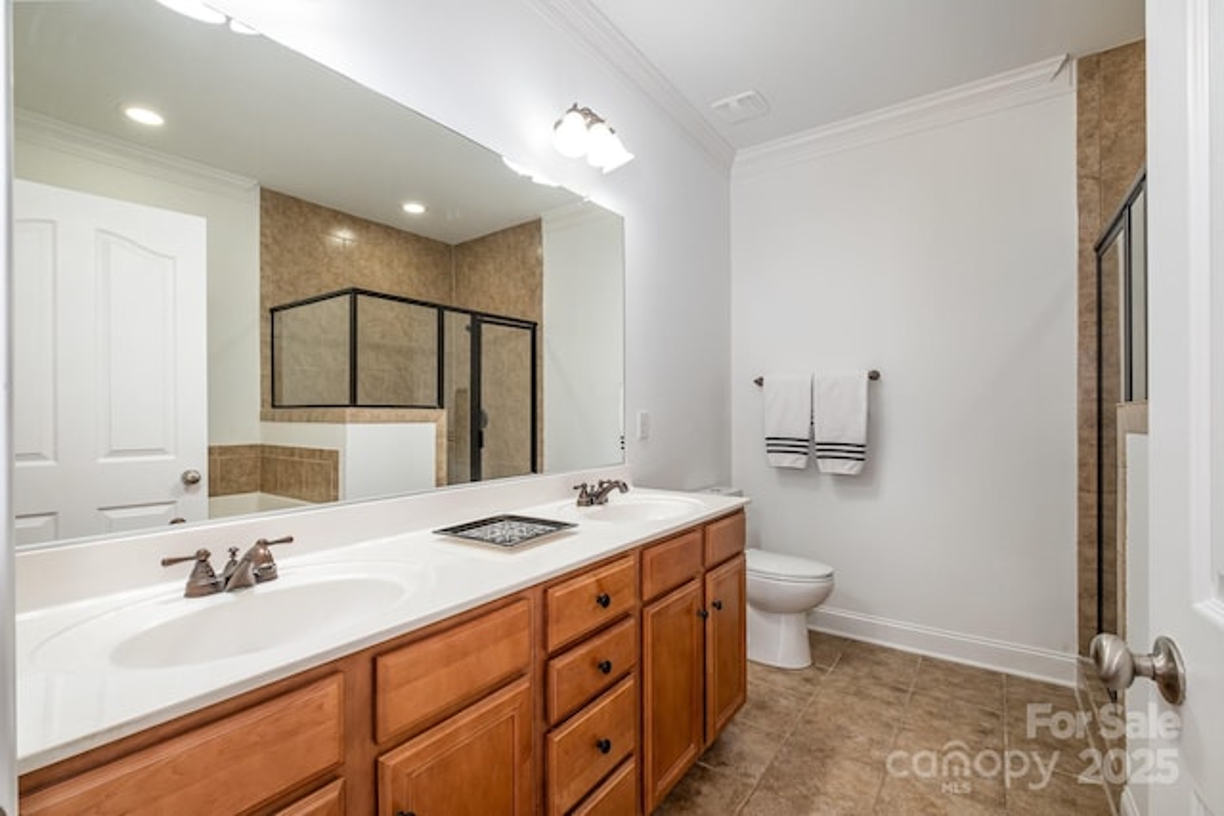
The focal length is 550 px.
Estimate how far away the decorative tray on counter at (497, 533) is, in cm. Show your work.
Edge pixels: (437, 530), (572, 529)
True size ≈ 35.3 cm
Apparent size = √((572 − 437)² + (530 − 529)²) = 135 px
Distance from the camera = focal length × true size / apparent size = 550 × 35.3 / 135 = 143.8 cm
